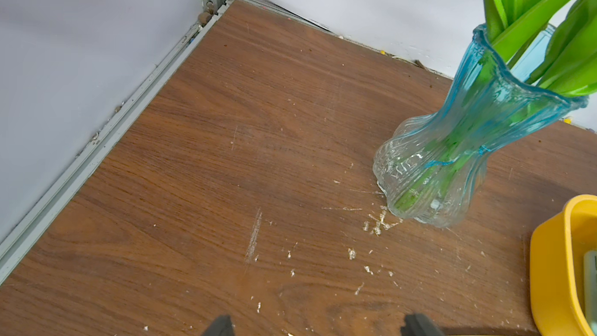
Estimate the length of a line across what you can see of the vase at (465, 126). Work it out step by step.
Physical span ≈ 18.4 cm
Edges: (386, 199), (544, 54)
Span in pixels = √((544 − 386)² + (199 − 54)²) = 214 px
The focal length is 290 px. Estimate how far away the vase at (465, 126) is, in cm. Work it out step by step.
Depth = focal length × physical span / span in pixels = 290 × 18.4 / 214 = 24.9 cm
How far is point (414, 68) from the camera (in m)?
0.468
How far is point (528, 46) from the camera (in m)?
0.190
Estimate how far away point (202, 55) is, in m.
0.407
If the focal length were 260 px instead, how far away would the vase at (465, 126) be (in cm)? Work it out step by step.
Depth = focal length × physical span / span in pixels = 260 × 18.4 / 214 = 22.4 cm
